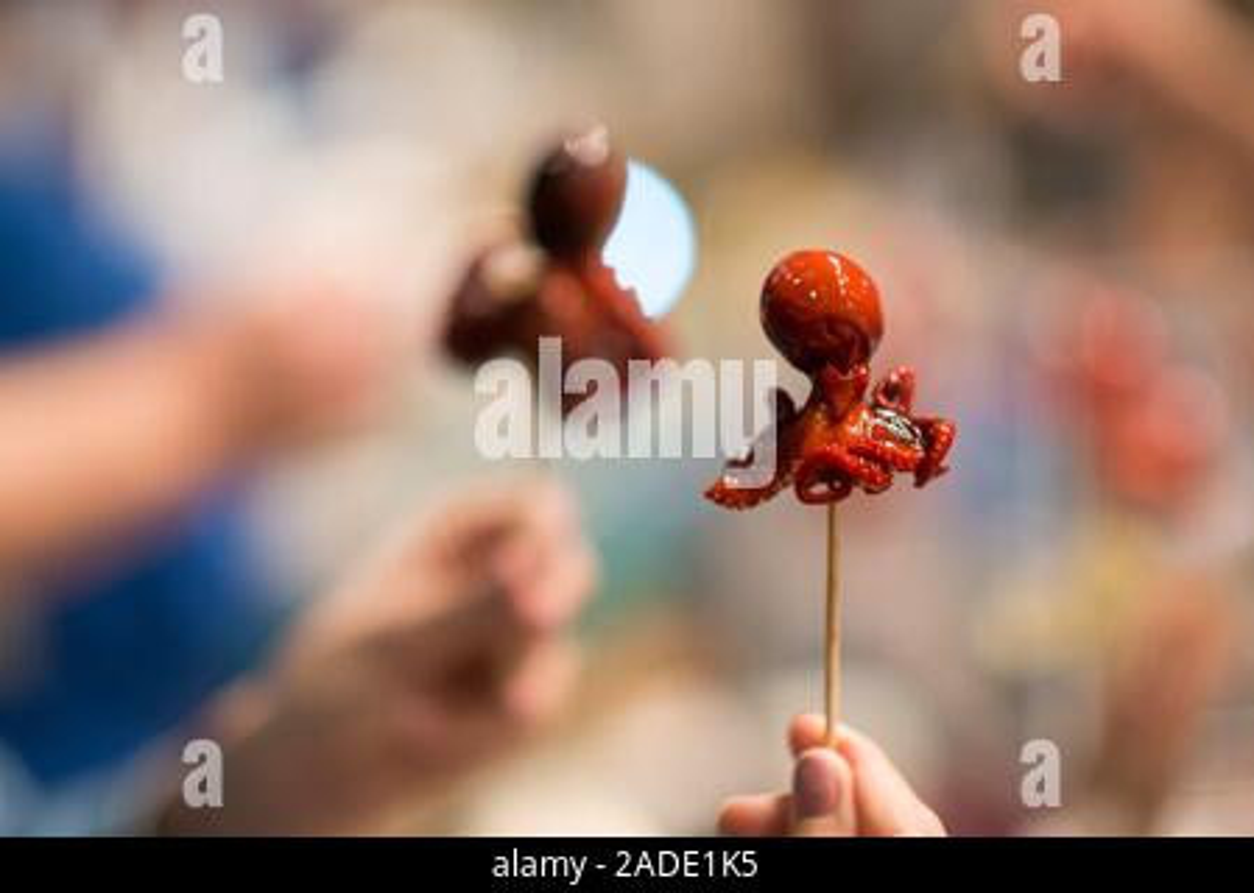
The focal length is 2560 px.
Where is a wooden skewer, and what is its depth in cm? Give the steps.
Location: (833, 629)
Edges: (833, 503), (833, 746)
Span in the image = 746 - 503 = 243 px
Physical span ≈ 5.3 cm
Depth = focal length × physical span / span in the image = 2560 × 5.3 / 243 = 55.8 cm
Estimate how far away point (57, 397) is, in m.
0.765
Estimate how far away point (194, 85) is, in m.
0.770
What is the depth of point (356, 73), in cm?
77.6
